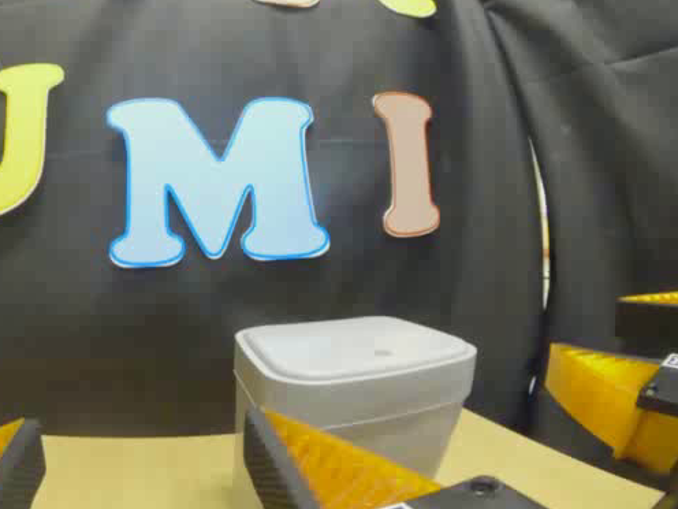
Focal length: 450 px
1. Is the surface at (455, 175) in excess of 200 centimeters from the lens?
No.
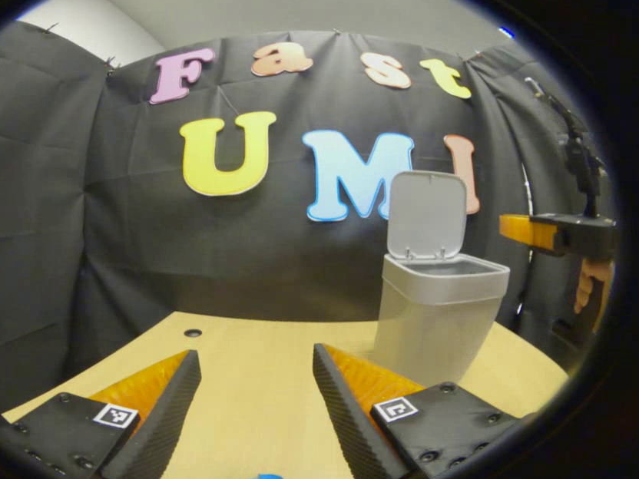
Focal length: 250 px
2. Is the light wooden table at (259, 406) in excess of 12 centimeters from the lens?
Yes.
